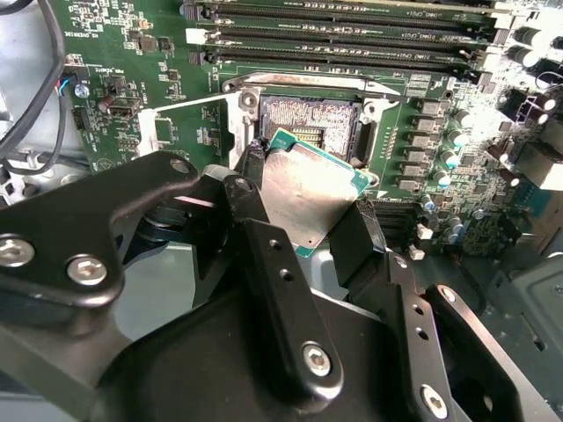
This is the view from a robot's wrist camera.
- Compared with pixel (216, 110), is pixel (175, 169) closer to the camera?
- yep
- depth from camera for pixel (533, 229)
Use cm. Tell me briefly.
- Depth: 23.0 centimetres.
- Which lies at a shorter distance from the camera: pixel (440, 331) or pixel (494, 144)? Tell me briefly.
- It's pixel (440, 331).
- How far from the camera would you say pixel (470, 204) is, in cm? Tell me briefly.
- Pixel (470, 204) sits about 24.4 centimetres away.
